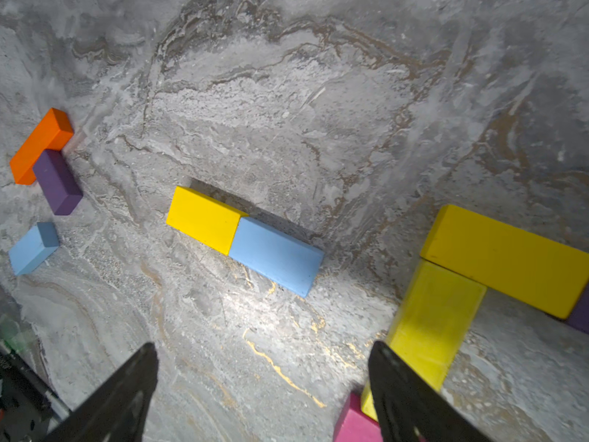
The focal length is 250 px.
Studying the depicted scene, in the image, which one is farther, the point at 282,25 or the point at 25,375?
the point at 25,375

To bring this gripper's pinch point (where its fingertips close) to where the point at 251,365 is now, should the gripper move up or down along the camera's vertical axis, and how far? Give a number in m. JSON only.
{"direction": "down", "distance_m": 0.052}

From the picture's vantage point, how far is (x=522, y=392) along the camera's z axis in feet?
0.48

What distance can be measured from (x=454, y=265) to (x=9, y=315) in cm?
45.0

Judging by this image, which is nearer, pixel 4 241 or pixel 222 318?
pixel 222 318

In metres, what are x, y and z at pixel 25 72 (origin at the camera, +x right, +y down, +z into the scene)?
(-0.322, -0.166, 0.256)

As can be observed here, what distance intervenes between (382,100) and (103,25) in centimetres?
27.9

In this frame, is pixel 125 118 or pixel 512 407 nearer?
pixel 512 407

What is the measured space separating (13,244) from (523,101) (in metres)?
0.48

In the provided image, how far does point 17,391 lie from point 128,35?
368mm

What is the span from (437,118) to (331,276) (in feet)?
0.36

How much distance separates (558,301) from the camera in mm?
130

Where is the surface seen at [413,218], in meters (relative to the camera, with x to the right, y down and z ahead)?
(0.070, -0.002, 0.158)

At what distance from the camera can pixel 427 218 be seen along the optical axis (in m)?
0.16

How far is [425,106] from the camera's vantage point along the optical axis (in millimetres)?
157

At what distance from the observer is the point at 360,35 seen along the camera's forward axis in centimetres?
16.8

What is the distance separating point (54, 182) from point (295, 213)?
0.25m

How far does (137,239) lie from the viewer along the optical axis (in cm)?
21.0

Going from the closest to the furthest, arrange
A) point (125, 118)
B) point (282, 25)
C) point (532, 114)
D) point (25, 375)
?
point (532, 114) < point (282, 25) < point (125, 118) < point (25, 375)

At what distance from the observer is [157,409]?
20.4 cm

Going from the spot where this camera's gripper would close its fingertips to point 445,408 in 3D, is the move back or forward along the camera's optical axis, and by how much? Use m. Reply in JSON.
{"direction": "back", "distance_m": 0.026}

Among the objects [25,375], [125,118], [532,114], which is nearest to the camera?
[532,114]

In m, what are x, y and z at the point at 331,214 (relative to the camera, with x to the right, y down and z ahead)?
(0.024, -0.004, 0.170)

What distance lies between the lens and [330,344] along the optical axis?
0.17 meters

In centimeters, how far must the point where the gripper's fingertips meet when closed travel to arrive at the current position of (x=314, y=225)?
9.3

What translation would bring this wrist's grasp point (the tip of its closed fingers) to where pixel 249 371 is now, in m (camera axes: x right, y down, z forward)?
(-0.024, 0.056, 0.089)

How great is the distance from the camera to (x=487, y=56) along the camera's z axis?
5.93 inches
